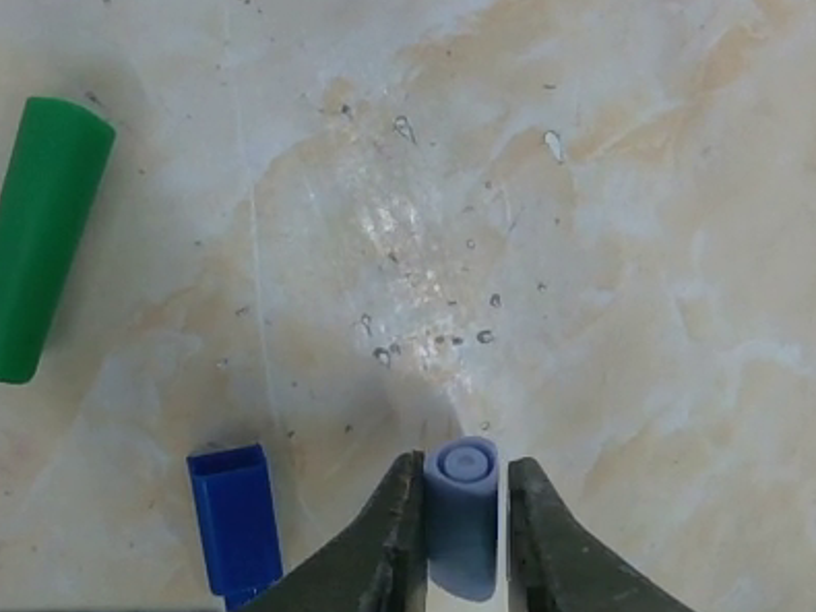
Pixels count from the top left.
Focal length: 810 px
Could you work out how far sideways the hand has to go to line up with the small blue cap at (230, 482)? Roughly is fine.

4 cm to the left, roughly.

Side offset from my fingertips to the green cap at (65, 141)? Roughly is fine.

Maybe 6 cm to the left.

